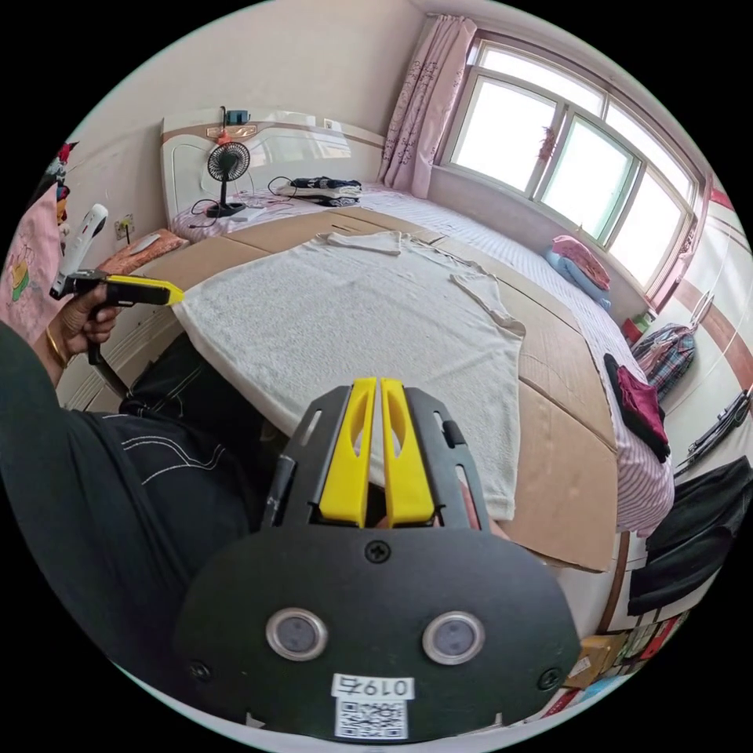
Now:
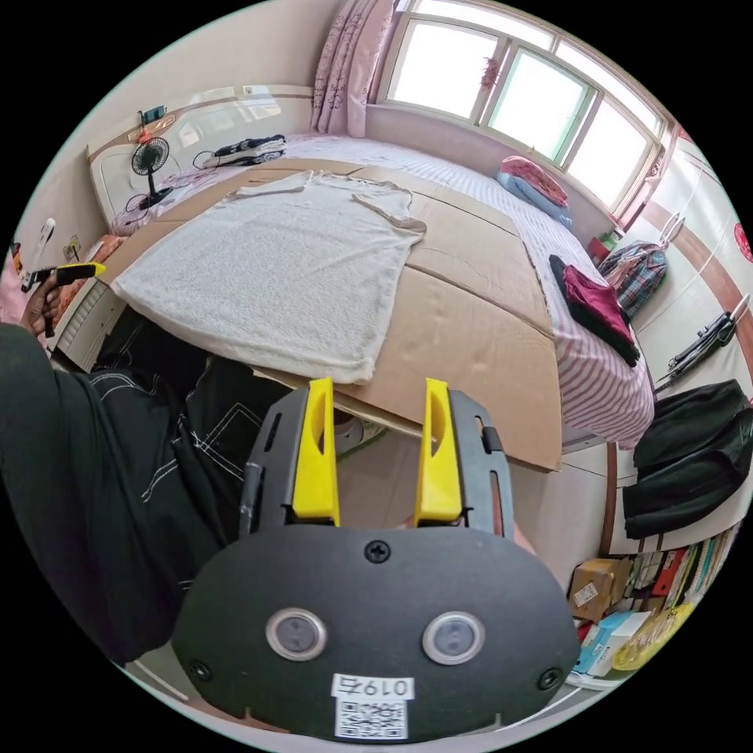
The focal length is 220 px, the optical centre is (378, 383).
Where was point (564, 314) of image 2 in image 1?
[619, 420]
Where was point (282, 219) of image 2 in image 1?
[390, 289]
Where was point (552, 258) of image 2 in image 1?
[607, 357]
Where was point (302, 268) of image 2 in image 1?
[430, 368]
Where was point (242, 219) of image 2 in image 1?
[342, 274]
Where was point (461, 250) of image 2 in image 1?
[550, 358]
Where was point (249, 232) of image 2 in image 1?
[356, 296]
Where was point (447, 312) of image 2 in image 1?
[553, 436]
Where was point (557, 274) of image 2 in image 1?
[611, 376]
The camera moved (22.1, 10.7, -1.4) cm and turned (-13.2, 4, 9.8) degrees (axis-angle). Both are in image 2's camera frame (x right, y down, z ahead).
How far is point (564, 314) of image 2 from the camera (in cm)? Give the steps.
Match in image 1: (619, 420)
Lens distortion: too large to triangulate
Estimated depth ≈ 61.3 cm
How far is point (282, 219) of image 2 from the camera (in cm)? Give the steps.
Match in image 1: (390, 289)
Lens distortion: too large to triangulate
Estimated depth ≈ 50.8 cm
